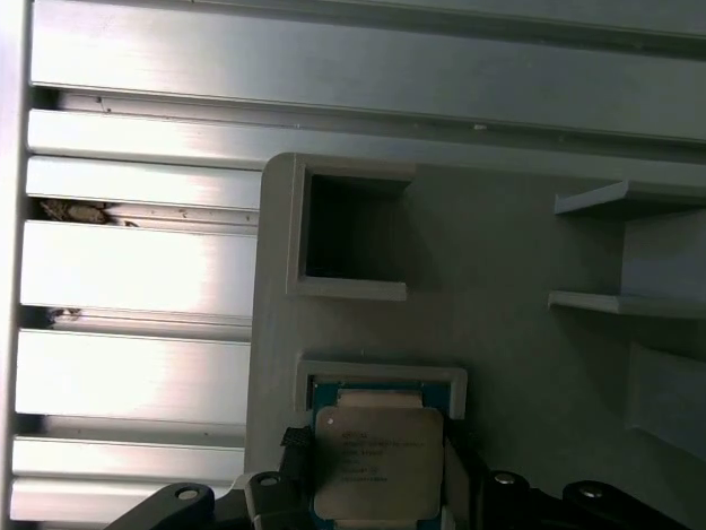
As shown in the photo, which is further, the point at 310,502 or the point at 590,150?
the point at 590,150

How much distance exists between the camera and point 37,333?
6.28 inches

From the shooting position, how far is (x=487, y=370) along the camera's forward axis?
16.2 centimetres

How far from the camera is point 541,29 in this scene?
0.553ft

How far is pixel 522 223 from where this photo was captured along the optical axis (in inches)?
6.37

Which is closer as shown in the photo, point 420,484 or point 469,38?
point 420,484

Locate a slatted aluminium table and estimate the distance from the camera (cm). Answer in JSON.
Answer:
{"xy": [137, 267], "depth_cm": 16.1}

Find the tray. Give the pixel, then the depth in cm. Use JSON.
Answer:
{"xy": [498, 255], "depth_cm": 16.1}

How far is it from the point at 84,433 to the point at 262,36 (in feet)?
0.53

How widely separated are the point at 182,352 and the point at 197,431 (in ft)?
0.10

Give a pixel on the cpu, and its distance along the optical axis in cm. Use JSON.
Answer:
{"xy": [377, 461], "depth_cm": 14.2}

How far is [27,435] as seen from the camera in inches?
6.34

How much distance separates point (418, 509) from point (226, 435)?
0.241 feet

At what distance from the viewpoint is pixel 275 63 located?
163 mm

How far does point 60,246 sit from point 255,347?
3.15 inches

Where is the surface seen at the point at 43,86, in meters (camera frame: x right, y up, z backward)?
(-0.111, 0.064, -0.159)

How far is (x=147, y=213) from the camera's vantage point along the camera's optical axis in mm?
164

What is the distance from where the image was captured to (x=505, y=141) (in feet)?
0.55

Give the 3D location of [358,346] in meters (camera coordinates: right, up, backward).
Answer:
(0.002, -0.029, -0.159)
